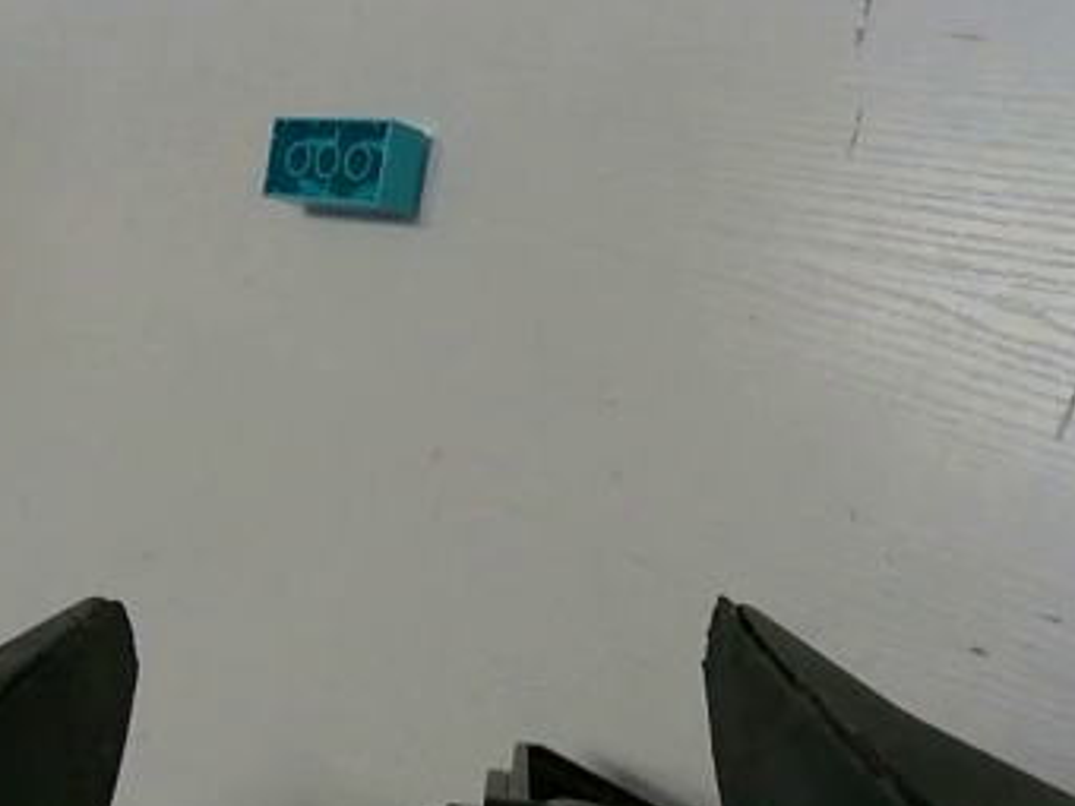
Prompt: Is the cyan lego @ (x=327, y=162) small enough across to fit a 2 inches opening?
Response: Yep

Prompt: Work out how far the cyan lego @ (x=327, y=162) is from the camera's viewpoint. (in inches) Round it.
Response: 19

